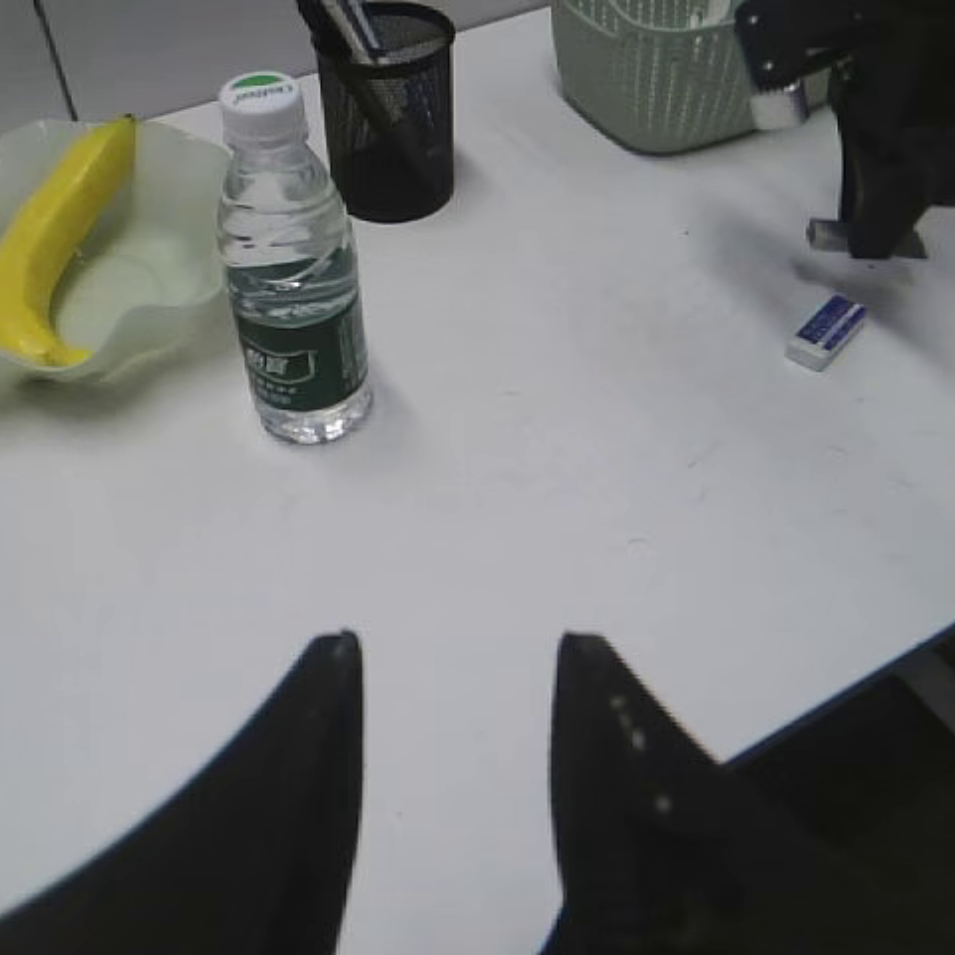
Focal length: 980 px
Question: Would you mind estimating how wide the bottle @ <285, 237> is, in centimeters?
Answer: It's about 5.3 centimeters across.

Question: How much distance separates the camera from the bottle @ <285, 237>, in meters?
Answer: The bottle @ <285, 237> sits about 0.398 meters away.

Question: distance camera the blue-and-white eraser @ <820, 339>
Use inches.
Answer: Somewhere near 19.9 inches.

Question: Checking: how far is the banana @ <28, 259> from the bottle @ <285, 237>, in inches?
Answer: 8.0 inches or so.

